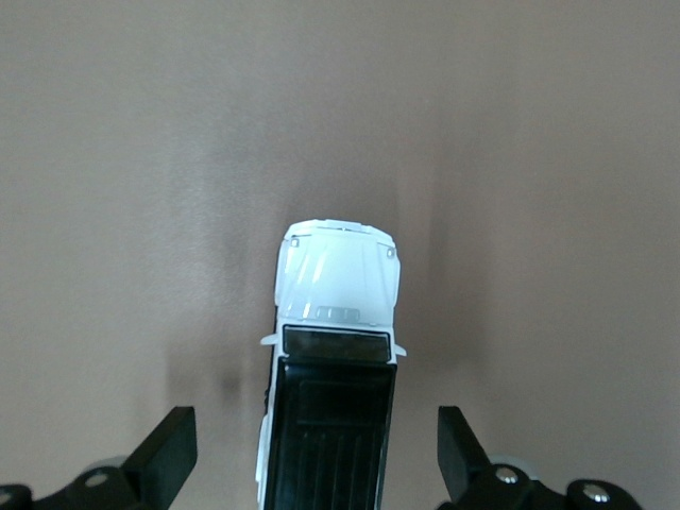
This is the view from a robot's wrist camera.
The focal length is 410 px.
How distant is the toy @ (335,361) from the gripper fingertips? 36 millimeters
